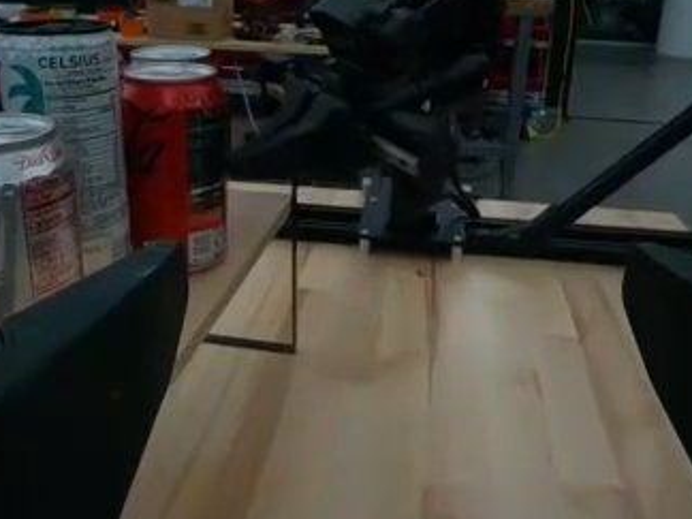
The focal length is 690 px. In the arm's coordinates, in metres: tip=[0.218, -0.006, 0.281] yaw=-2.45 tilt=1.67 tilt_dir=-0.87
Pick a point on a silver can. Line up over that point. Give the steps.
Silver can: pixel (58, 54)
Where the gripper would land: below the image
Offset right in the image ≈ -0.150 m
Offset up in the image ≈ 0.225 m
Image right, in the arm's axes = (cos(yaw), sin(yaw)) = (cos(-2.45), sin(-2.45)) = (-0.770, -0.638)
Image up, in the arm's axes = (-sin(yaw), cos(yaw)) = (0.638, -0.770)
Move = offset right × image right + offset up × image up = -0.150 × (-0.770, -0.638) + 0.225 × (0.638, -0.770) = (0.259, -0.078) m
New position = tip + move = (0.218, -0.006) + (0.259, -0.078) = (0.477, -0.084) m
Length of the move = √(0.259² + (-0.078)²) = 0.270 m
Lined up before the move (within 0.02 m)? 0.270 ≥ 0.02, so no
